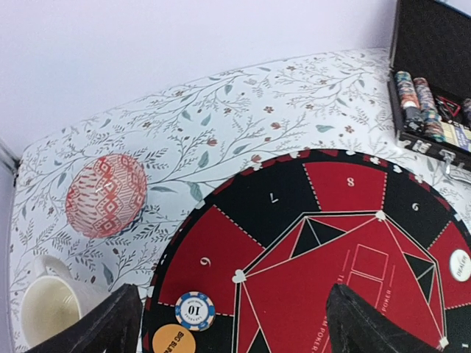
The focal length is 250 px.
Straight-line check: does the pink patterned bowl at (107, 193) lie within 60cm of the fingertips? Return a boolean.
Answer: True
In image terms, is the needed movement of the white cup to the left or to the right to align it with the gripper?
Answer: Right.
Which way, closer to the camera or farther from it, must the pink patterned bowl at (107, 193) be carried to arrive at the white cup?
Answer: Closer.
Ignoring left and right, is the pink patterned bowl at (107, 193) up or down from the white cup in the picture?
Answer: Up.
